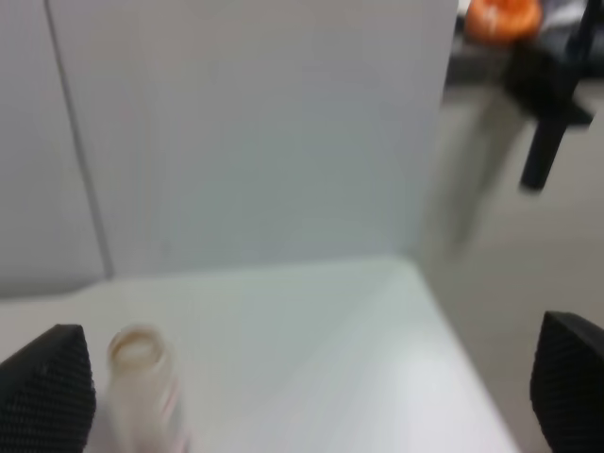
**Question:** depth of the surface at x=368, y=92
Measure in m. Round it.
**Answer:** Approximately 0.59 m

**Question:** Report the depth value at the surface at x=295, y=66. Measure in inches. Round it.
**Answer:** Approximately 22 in

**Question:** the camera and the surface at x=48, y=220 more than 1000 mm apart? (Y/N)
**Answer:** N

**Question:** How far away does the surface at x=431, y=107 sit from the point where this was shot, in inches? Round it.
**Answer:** Approximately 24 in

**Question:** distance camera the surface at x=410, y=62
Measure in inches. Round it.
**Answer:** Approximately 23 in

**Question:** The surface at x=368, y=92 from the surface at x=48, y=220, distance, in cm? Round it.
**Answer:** Approximately 37 cm

